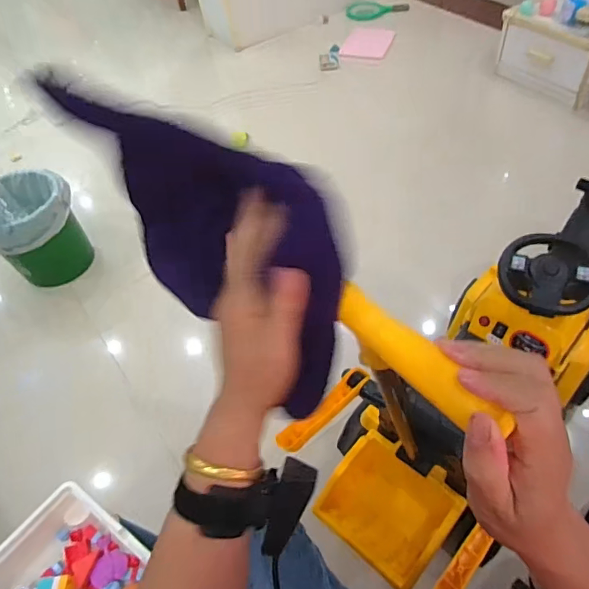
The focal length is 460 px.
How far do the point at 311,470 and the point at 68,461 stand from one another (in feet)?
3.435

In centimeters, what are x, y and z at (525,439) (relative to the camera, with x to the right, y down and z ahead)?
(12.4, 7.7, 22.7)

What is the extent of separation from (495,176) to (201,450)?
1.884 m

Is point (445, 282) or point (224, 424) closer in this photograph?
point (224, 424)

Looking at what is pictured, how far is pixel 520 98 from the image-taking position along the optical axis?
193.2cm

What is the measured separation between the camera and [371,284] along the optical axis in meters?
2.224

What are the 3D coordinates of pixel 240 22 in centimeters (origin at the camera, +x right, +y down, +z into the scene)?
(-23.3, -131.6, 235.7)

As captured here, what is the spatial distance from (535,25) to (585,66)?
264mm

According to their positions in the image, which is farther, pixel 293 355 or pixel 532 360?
pixel 293 355

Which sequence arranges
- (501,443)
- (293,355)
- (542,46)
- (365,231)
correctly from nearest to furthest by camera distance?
(501,443) → (293,355) → (542,46) → (365,231)

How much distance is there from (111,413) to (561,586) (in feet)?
4.037

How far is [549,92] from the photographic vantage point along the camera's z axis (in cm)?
181.5

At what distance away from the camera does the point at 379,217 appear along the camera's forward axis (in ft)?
7.021

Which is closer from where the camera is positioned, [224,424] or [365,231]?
[224,424]

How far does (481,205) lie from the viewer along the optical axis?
191.7 cm

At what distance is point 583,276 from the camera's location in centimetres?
75.0

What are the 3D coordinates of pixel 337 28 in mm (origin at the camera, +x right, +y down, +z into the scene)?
(254, -1384, 2477)

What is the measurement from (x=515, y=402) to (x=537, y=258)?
0.663 metres

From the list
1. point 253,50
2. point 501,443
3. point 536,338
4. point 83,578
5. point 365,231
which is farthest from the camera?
point 253,50

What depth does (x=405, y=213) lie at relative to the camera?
2.088 m

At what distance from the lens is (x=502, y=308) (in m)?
0.869

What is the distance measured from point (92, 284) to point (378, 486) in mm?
1094

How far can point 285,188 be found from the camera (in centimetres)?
31.3
